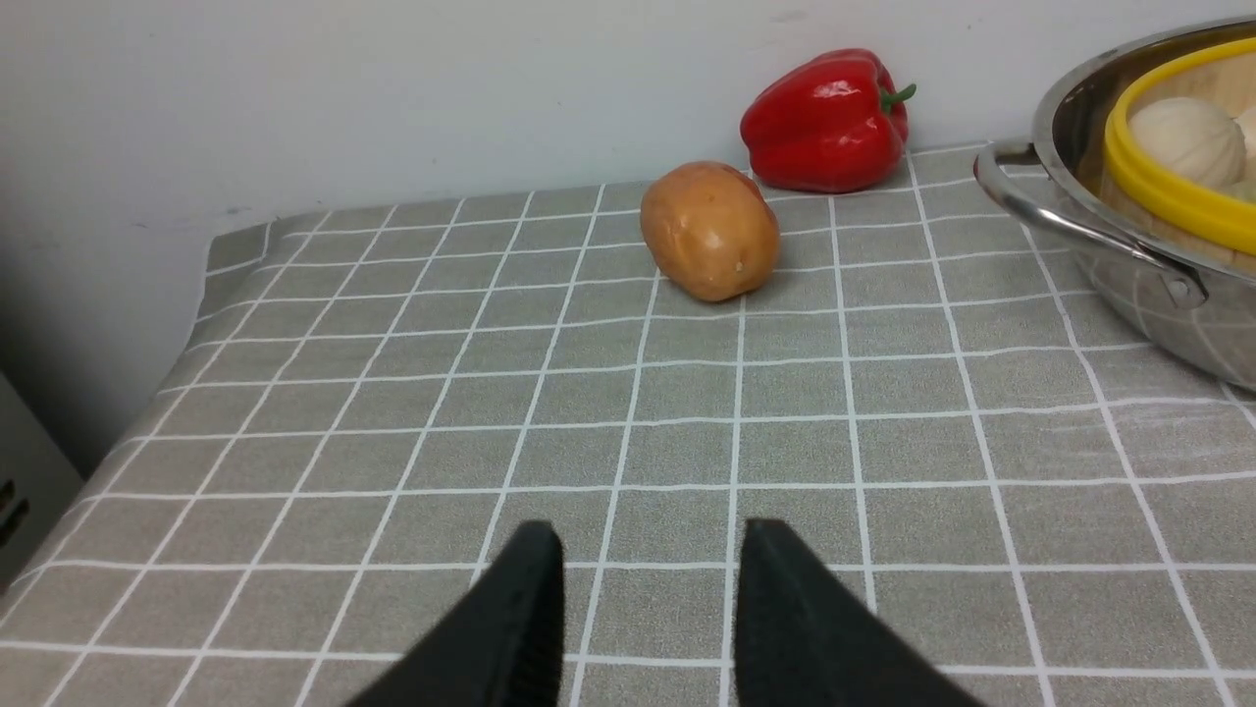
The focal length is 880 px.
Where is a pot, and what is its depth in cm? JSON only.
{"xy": [1128, 266], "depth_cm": 32.8}
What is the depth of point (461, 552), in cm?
33.6
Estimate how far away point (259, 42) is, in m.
0.54
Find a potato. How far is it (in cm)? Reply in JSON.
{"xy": [709, 230], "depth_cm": 41.0}
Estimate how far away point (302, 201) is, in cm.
60.9
